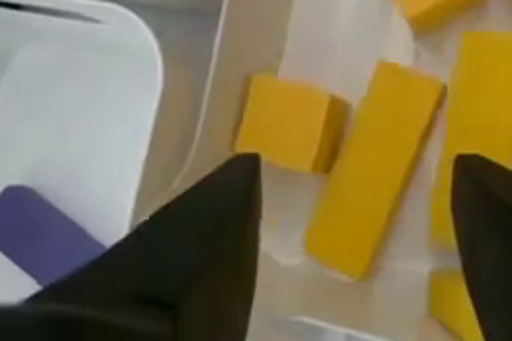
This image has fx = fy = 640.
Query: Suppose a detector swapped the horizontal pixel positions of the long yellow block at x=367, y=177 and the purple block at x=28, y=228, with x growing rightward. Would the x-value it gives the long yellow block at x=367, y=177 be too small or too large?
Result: Too small
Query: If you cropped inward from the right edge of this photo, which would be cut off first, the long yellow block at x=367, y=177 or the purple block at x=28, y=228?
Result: The long yellow block
